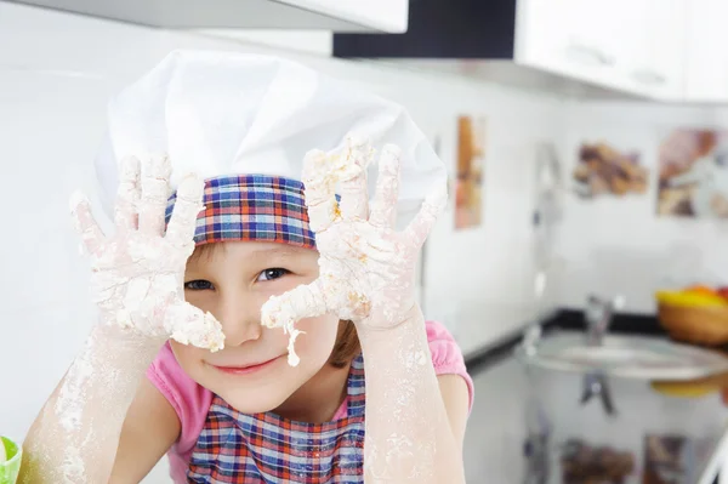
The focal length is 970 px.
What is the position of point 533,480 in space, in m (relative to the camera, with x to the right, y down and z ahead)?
(0.26, 0.36, 1.46)

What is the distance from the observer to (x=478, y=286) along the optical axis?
2.23 meters

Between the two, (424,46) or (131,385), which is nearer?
(131,385)

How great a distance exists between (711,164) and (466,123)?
1.00 m

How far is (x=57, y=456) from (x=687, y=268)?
2.34 meters

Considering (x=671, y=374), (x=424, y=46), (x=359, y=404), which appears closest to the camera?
(x=359, y=404)

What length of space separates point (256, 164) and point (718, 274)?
2.25 metres

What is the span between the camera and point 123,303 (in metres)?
0.63

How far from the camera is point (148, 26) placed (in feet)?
3.61

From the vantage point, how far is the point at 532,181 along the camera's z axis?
260 centimetres

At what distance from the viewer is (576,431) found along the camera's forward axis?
69.3 inches

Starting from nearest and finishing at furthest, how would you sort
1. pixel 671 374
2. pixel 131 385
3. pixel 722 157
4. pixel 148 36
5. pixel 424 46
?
pixel 131 385 < pixel 148 36 < pixel 424 46 < pixel 671 374 < pixel 722 157

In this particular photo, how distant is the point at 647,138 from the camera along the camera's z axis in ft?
9.00

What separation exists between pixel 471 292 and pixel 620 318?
79 cm

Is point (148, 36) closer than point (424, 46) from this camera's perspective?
Yes

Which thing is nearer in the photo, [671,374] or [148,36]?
[148,36]

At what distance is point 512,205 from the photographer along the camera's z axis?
2443 mm

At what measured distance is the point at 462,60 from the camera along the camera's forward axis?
1.40 metres

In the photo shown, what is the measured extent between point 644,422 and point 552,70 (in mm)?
772

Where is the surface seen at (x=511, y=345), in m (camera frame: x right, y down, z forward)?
(0.38, 0.26, 2.47)

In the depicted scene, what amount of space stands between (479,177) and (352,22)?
4.40 ft

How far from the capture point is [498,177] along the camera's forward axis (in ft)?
7.59

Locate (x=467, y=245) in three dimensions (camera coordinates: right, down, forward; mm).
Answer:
(230, 8, 2143)
